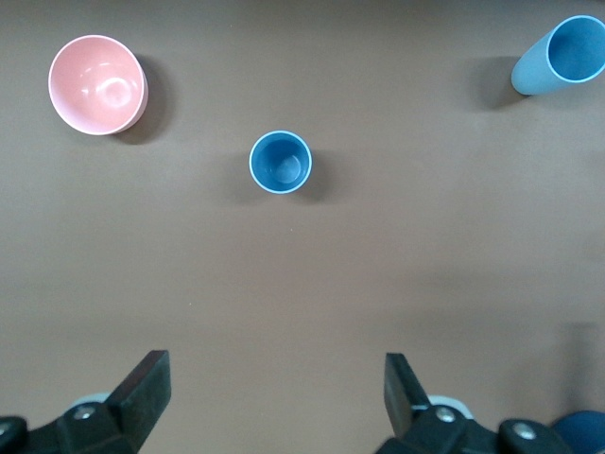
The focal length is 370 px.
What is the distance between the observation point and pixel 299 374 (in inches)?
23.55

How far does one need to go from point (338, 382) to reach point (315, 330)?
97 millimetres

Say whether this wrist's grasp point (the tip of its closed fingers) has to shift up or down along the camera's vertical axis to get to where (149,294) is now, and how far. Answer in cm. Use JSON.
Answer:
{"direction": "down", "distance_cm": 4.7}

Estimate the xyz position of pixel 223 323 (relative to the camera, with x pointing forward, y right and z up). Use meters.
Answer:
(0.593, -0.132, -0.155)

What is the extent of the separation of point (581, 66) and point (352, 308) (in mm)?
467

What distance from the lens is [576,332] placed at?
1.903ft

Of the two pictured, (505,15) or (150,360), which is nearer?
(150,360)

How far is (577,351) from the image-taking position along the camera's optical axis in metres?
0.583

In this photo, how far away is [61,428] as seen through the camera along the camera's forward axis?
98 millimetres

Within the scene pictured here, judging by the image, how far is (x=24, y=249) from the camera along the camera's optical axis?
588mm

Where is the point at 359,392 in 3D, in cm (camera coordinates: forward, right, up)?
(59.9, 9.0, -26.9)

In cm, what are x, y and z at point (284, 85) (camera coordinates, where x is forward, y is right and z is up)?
(55.3, -3.2, 21.7)

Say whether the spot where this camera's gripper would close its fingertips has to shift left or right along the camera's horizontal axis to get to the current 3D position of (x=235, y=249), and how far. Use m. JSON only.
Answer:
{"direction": "left", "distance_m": 0.098}

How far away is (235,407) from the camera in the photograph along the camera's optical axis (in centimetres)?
60.7

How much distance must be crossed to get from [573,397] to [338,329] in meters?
0.399

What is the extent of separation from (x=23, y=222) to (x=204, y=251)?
298 mm

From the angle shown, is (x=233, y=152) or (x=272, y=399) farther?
(x=272, y=399)

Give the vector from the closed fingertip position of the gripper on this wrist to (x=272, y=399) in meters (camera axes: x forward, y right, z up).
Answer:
(0.440, -0.043, -0.224)

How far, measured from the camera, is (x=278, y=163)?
22.17 inches

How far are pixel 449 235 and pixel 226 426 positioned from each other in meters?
0.483

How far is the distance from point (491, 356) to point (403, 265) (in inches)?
8.23

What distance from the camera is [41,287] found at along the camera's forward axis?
0.594 m

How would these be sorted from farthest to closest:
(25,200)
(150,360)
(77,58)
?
(25,200) > (77,58) > (150,360)

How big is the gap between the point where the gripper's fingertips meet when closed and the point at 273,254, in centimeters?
41.8

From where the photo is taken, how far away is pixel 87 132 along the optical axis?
0.514 m

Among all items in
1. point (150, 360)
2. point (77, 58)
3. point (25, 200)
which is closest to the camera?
point (150, 360)

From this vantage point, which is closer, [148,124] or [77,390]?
[148,124]
